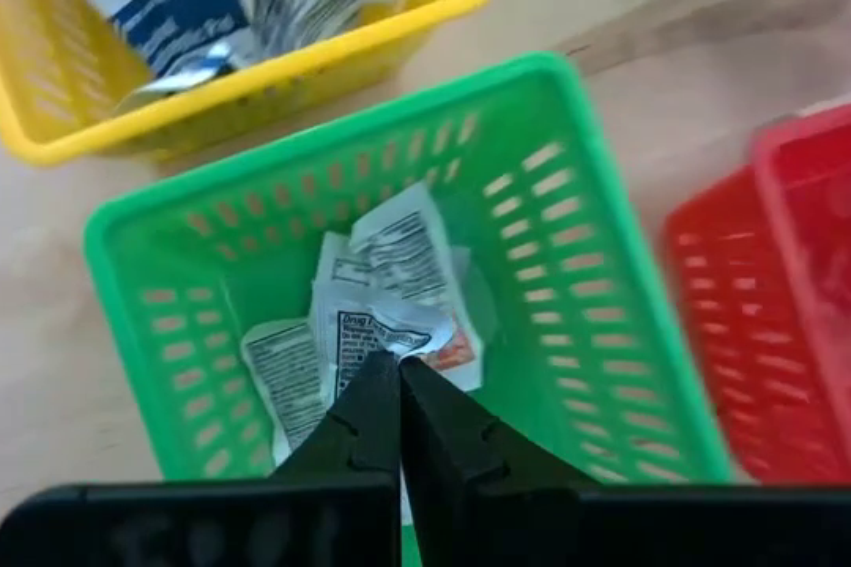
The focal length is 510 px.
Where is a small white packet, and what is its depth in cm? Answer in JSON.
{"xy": [279, 345], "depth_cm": 15.7}
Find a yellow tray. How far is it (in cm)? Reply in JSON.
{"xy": [55, 65], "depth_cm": 13.3}
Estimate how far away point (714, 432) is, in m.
0.110
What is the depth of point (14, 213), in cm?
16.5
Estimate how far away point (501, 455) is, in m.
0.064
